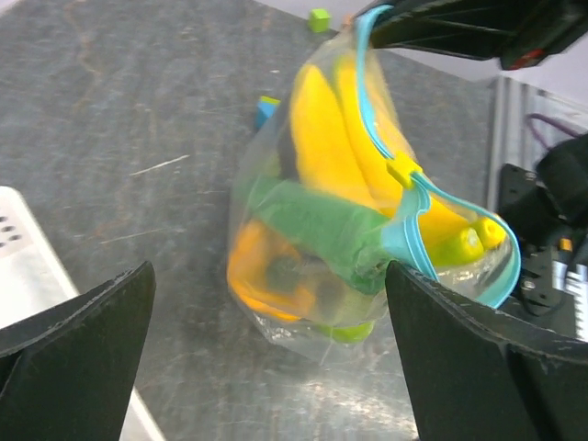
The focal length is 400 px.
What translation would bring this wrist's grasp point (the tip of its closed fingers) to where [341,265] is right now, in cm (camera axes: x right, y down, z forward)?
(2.8, 0.0, 1.6)

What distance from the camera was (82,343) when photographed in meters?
0.089

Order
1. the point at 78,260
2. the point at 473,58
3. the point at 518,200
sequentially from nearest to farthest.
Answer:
the point at 473,58, the point at 78,260, the point at 518,200

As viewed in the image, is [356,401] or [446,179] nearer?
[356,401]

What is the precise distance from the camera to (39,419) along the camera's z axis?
73 millimetres

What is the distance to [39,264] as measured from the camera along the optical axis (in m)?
0.367

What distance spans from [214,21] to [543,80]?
1.781ft

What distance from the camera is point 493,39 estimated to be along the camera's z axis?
217mm

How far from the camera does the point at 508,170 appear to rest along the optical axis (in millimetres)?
552

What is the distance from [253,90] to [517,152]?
39.1cm

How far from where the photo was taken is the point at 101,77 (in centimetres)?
50.2

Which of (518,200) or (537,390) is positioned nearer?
(537,390)

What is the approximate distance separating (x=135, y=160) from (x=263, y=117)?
0.161 meters

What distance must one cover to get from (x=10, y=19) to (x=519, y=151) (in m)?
0.740

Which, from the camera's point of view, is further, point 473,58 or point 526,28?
point 473,58

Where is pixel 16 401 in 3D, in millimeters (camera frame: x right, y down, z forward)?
(-48, 32, 66)

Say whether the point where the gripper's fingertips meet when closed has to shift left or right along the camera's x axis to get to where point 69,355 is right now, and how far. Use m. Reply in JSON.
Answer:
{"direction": "left", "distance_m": 0.040}

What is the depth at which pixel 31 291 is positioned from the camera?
0.353 metres

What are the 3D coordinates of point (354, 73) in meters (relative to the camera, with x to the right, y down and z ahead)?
(0.029, -0.072, 0.196)

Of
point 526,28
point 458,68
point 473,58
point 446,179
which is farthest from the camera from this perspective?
point 458,68

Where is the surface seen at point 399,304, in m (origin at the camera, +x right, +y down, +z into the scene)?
(0.035, 0.028, 0.135)

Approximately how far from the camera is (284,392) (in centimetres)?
35.8

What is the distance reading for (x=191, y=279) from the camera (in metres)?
0.393

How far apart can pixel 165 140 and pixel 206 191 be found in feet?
0.289

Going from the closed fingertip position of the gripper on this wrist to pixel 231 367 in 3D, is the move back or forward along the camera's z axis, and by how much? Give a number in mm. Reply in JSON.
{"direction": "forward", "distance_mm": 210}

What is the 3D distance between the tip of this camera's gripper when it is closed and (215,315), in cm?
25.2

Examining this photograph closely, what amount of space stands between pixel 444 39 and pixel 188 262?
11.73 inches
